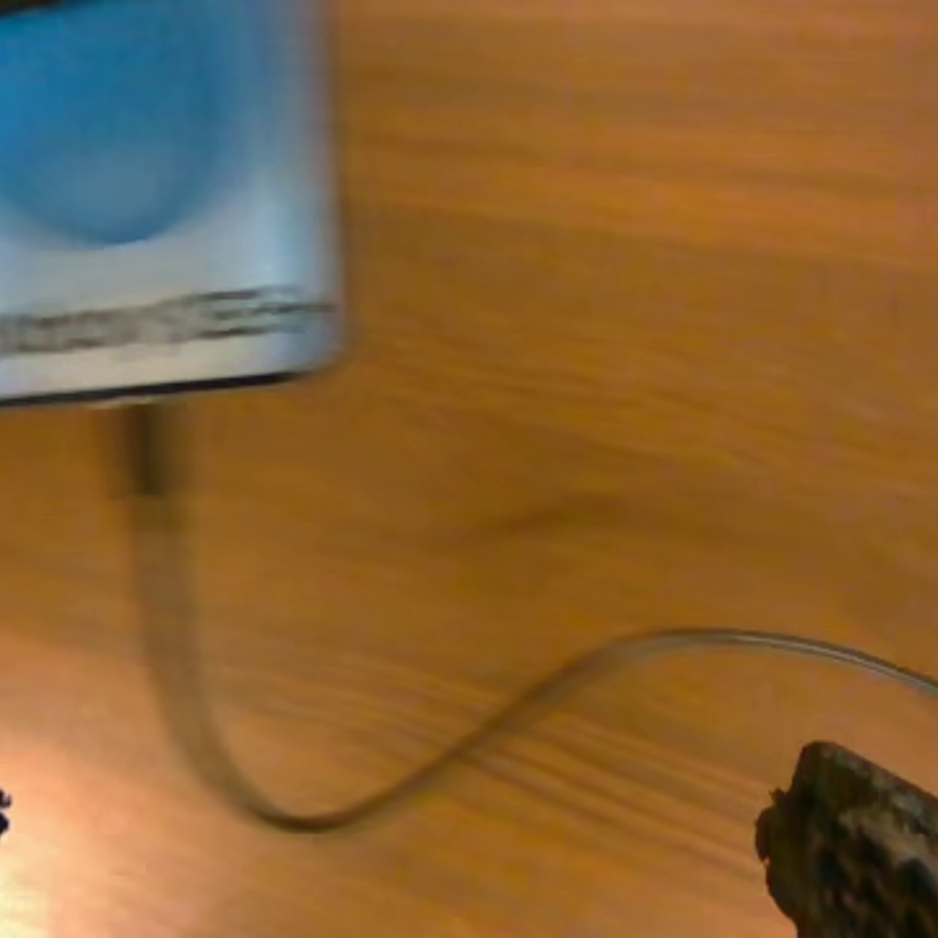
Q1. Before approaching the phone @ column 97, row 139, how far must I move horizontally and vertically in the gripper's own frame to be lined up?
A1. left by 5.0 cm and up by 6.2 cm

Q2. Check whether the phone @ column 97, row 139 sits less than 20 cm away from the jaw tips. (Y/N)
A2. Y

